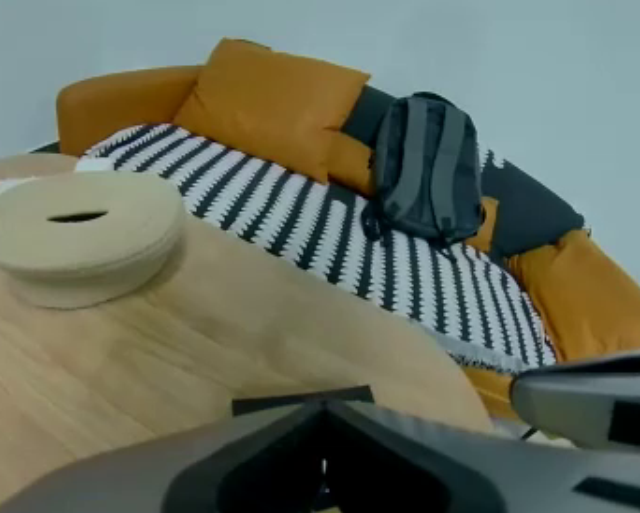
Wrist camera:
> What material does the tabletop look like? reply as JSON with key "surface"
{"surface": "light wood"}
> Estimate depth: the backpack at x=425, y=165. Report lengths in mm. Just the number.
765
> Which is more close to camera, point x=313, y=146 or point x=68, y=294?
point x=68, y=294
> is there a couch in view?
Yes, there's a couch in view.
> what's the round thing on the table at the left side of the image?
a cream round object with a slot in its top
> Q: distance between the backpack at x=425, y=165 and point x=197, y=446? Report lengths in mm. Just the number.
836
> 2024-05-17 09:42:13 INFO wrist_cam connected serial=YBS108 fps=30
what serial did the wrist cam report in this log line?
YBS108
